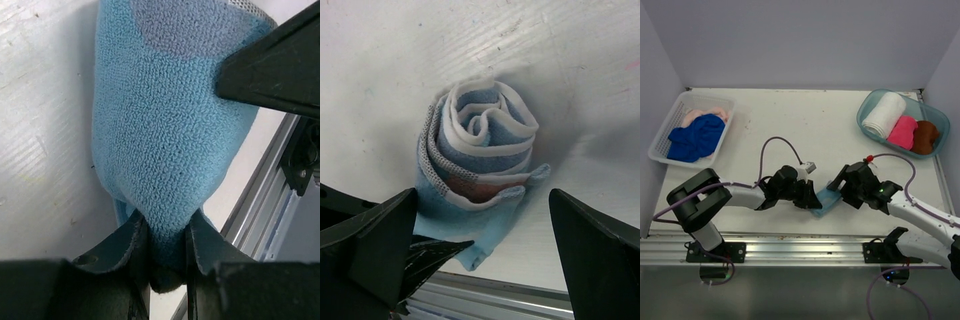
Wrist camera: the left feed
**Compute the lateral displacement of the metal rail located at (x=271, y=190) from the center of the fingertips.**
right: 10.4cm

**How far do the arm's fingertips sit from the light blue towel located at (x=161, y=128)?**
5.8cm

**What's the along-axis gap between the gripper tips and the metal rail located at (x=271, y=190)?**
9.0cm

